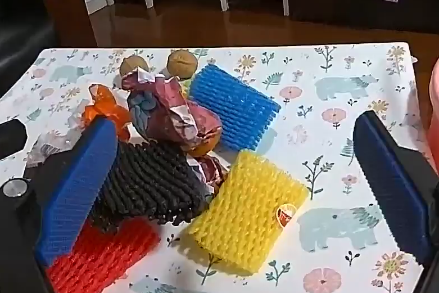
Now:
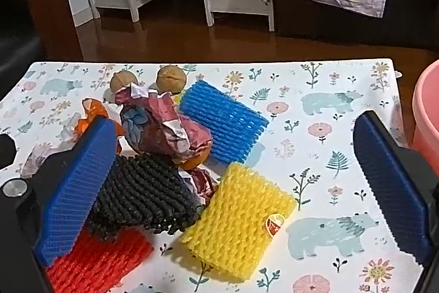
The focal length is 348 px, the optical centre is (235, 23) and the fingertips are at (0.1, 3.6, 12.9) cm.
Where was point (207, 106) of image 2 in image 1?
[217, 91]
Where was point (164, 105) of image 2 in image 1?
[171, 90]
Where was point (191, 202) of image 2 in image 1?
[197, 191]
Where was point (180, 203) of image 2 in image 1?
[185, 193]
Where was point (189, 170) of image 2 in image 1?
[198, 158]
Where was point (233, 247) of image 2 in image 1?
[242, 238]
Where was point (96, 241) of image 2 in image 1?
[100, 232]
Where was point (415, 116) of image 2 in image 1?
[432, 102]
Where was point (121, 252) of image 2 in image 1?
[127, 242]
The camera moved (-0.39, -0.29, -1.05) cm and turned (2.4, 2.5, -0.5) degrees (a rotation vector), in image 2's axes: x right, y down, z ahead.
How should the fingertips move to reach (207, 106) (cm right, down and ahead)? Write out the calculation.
Match in image 1: (217, 91)
Lens distortion: small
Without the rotation = (217, 91) rotated by (-2.4, -2.5, 0.5) degrees = (201, 106)
Disparity in x = 201 − 207 = -6 px, too small to triangulate
Estimated depth ≈ 31.3 cm
Right of the camera = (x − centre x) × depth / focal length = (207 − 235) × 31.3 / 348 = -2.5 cm
Down from the camera = (y − centre y) × depth / focal length = (106 − 23) × 31.3 / 348 = 7.5 cm
From the fingertips = (right, down, depth) − fingertips = (-2.5, 7.5, 31.3) − (0.1, 3.6, 12.9) = (-2.6, 3.9, 18.4) cm
Would the fingertips close on that exact spot? no
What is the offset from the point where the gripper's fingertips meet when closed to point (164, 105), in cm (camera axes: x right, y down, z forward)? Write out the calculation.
Match in image 1: (171, 90)
Lens distortion: too large to triangulate
Estimated depth ≈ 24.3 cm
Right of the camera ≈ -5.1 cm
Down from the camera ≈ 5.9 cm
From the fingertips = (right, down, depth) − fingertips = (-5.1, 5.9, 24.3) − (0.1, 3.6, 12.9) = (-5.2, 2.3, 11.4) cm
Would the fingertips close on that exact spot? no
